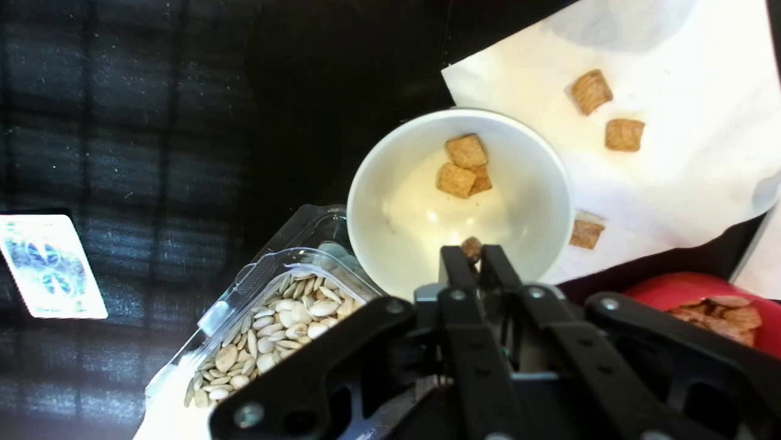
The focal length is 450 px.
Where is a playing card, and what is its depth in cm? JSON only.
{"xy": [41, 248], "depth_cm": 32.9}
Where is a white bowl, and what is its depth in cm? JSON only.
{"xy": [407, 219], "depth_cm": 27.5}
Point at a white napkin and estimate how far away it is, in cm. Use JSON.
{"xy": [679, 51], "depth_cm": 24.2}
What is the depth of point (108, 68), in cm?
27.1
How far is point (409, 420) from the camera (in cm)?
8.5
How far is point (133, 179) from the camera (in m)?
0.301
